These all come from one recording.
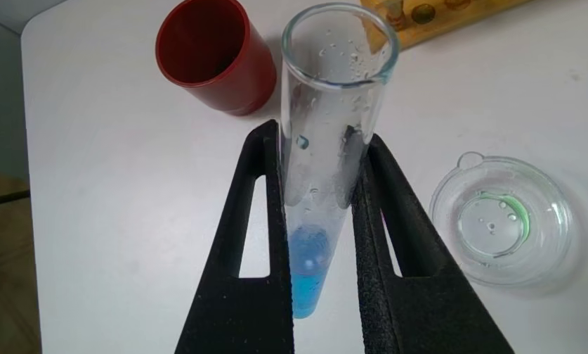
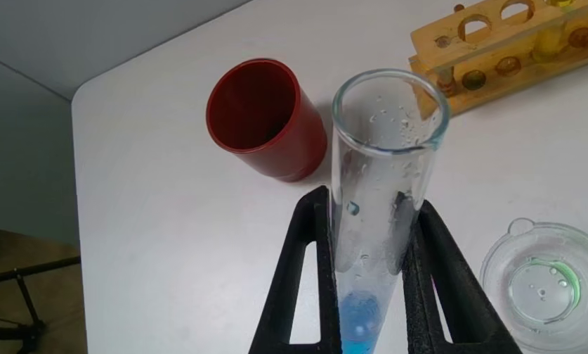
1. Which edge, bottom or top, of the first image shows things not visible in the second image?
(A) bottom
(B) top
A
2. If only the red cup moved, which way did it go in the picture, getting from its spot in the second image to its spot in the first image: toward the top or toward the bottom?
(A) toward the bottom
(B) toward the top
B
